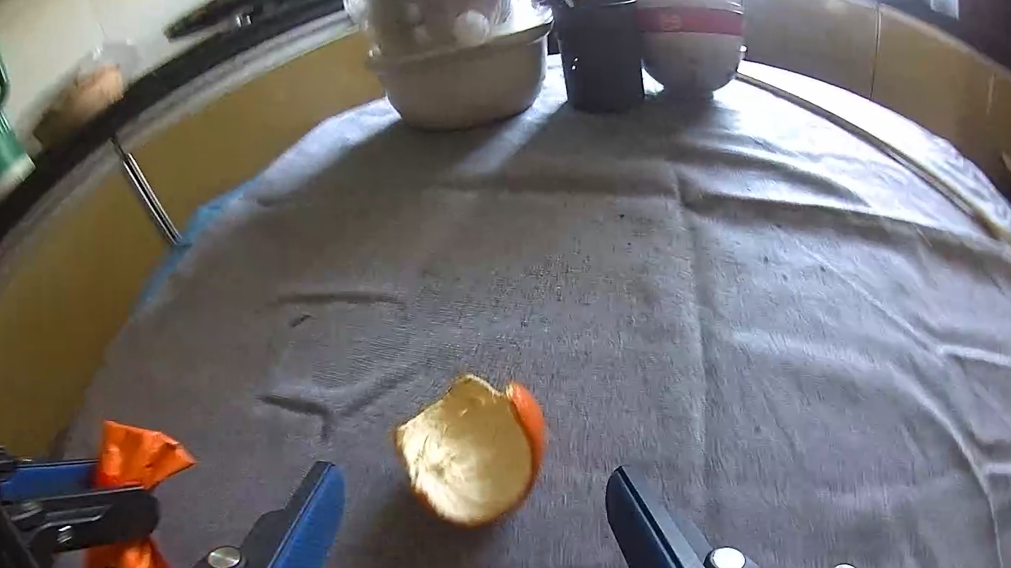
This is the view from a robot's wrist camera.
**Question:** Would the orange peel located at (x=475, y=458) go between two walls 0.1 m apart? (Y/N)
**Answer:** Y

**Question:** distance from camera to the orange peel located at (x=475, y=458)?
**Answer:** About 130 mm from the camera.

